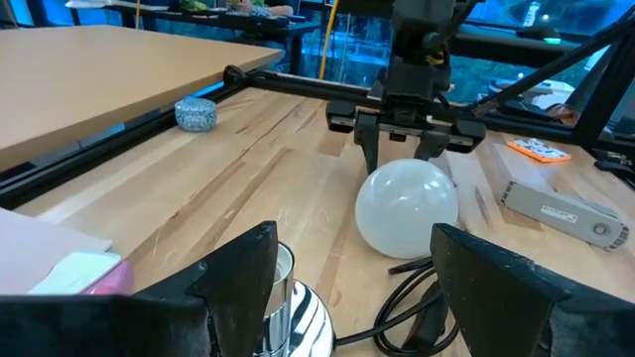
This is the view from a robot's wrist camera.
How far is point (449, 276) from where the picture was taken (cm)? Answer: 9.3 centimeters.
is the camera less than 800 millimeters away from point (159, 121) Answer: Yes.
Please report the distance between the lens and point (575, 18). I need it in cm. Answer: 284.1 centimeters.
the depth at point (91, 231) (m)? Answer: 0.301 meters.
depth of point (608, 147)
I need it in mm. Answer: 638 millimeters.
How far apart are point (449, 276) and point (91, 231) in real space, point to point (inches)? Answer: 12.9 inches.
